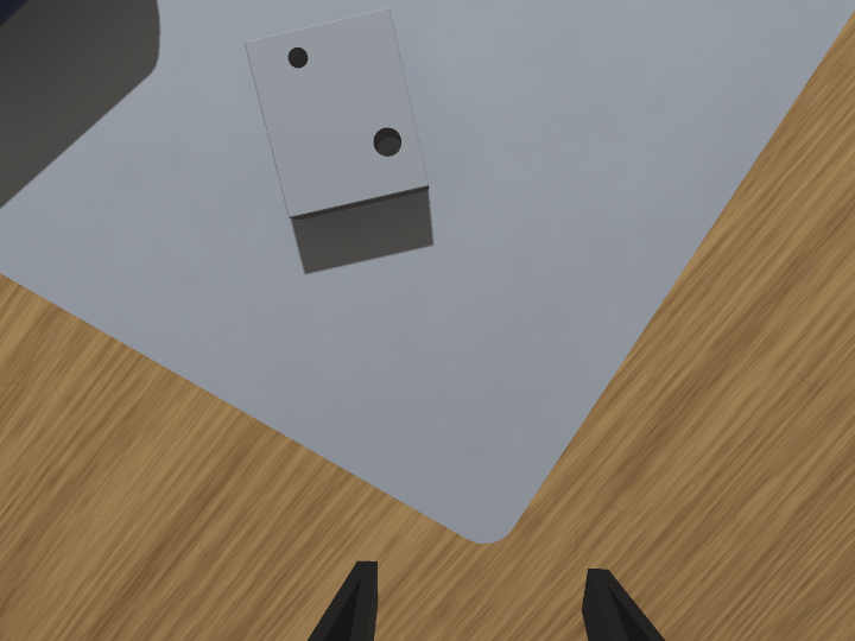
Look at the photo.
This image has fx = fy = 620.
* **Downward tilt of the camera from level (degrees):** 82
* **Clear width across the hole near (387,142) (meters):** 0.01
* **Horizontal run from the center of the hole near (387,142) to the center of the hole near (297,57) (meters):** 0.05
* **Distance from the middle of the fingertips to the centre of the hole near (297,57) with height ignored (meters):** 0.15
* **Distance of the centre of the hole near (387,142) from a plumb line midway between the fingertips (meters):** 0.11
